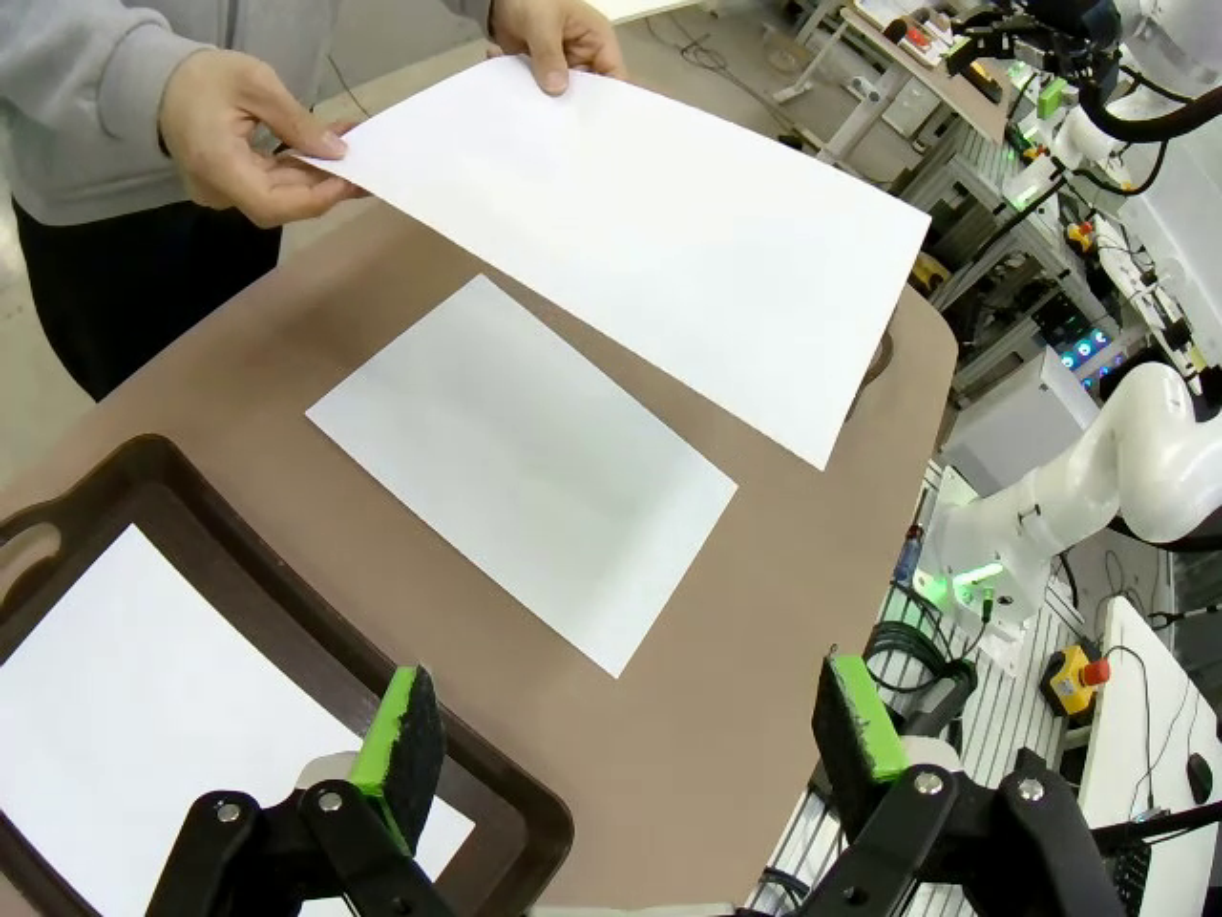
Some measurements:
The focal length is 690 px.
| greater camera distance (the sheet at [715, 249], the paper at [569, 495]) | The paper. |
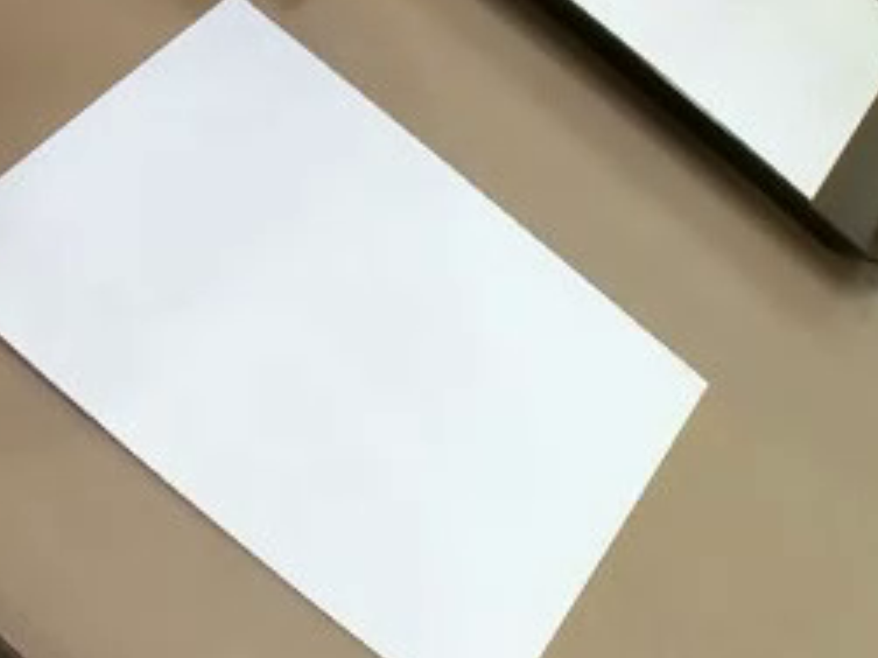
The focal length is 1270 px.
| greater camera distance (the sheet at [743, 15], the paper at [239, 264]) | The sheet. |
